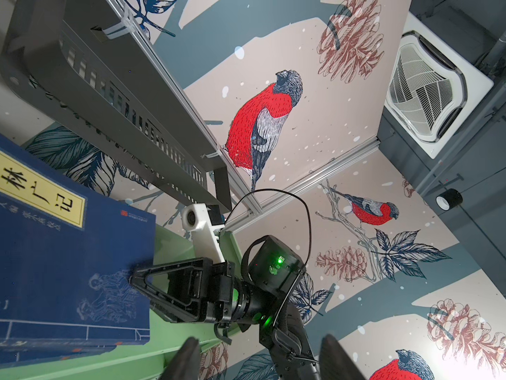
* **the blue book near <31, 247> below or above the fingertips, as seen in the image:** above
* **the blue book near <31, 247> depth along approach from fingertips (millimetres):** 77
